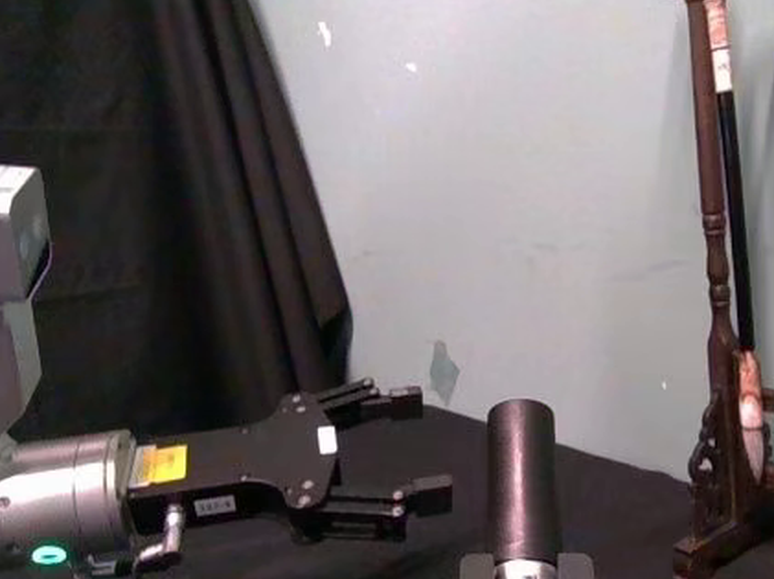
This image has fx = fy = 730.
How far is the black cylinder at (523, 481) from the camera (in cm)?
16.8
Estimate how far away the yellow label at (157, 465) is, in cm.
34.2
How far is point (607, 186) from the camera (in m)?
0.551
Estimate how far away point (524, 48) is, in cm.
58.7
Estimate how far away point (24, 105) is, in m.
0.812
